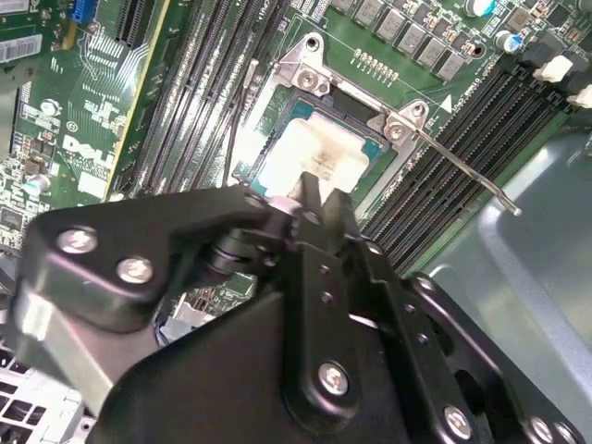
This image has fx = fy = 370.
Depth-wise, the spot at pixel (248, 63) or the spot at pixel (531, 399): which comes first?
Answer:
The spot at pixel (531, 399)
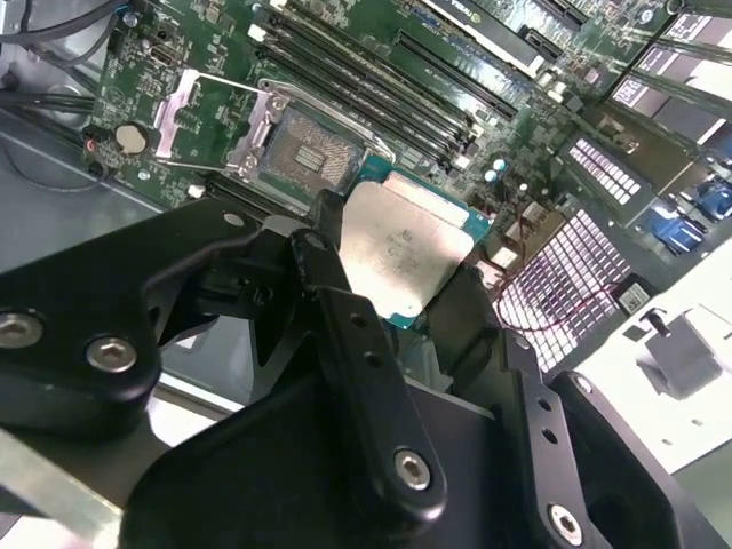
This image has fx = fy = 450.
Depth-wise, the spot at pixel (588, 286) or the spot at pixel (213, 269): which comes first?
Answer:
The spot at pixel (213, 269)
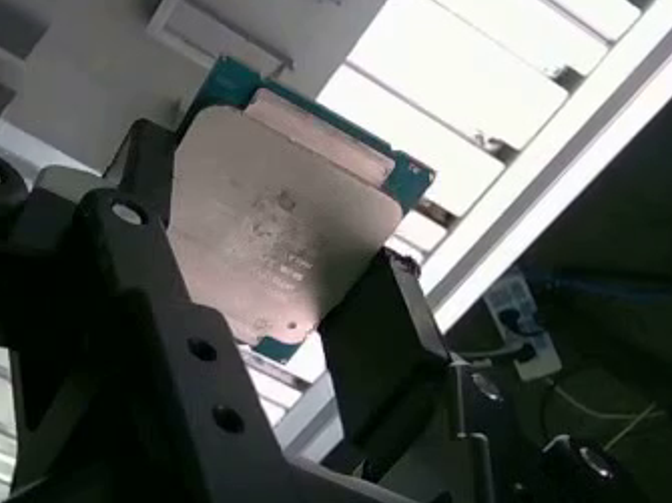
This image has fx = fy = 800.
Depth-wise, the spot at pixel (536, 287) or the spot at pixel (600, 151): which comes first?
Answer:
The spot at pixel (600, 151)
